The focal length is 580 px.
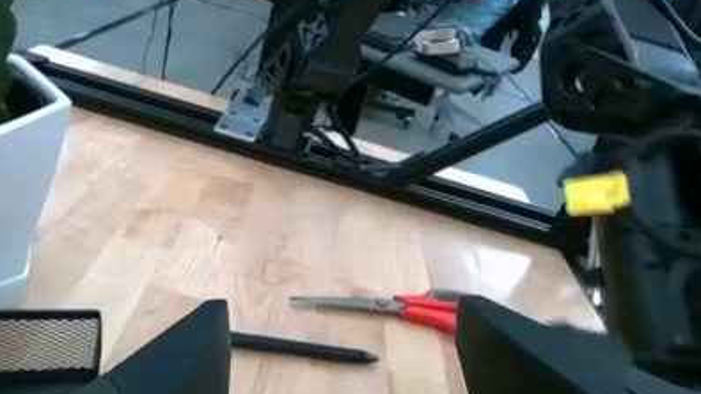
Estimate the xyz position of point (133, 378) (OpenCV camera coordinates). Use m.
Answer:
(-0.027, 0.023, 0.069)

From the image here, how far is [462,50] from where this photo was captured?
1156 mm

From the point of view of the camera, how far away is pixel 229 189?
593 millimetres

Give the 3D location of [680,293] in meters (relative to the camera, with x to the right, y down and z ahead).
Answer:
(0.147, 0.044, 0.273)

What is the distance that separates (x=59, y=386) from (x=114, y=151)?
32.4 cm

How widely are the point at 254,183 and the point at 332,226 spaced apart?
102 millimetres

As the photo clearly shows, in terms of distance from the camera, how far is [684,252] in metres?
0.276

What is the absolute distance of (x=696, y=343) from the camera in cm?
26.5

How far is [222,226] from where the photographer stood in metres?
0.525

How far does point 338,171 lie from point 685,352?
464 mm

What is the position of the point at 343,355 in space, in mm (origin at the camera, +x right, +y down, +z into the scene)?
(-6, 114, 412)

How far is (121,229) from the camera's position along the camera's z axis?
1.528ft

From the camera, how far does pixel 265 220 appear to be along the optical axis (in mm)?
560

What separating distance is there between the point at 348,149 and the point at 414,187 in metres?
0.092

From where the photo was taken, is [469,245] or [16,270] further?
[469,245]

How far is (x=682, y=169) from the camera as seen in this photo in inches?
11.40

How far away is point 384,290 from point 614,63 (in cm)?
27.8

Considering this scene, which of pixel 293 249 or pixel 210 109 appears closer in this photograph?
pixel 293 249

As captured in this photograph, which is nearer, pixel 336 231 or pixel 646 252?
pixel 646 252

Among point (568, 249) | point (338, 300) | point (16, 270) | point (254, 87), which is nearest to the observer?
point (16, 270)

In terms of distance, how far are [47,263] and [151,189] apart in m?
0.156

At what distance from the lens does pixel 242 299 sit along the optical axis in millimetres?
440

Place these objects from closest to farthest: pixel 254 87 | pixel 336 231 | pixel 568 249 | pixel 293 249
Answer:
pixel 293 249 → pixel 336 231 → pixel 568 249 → pixel 254 87
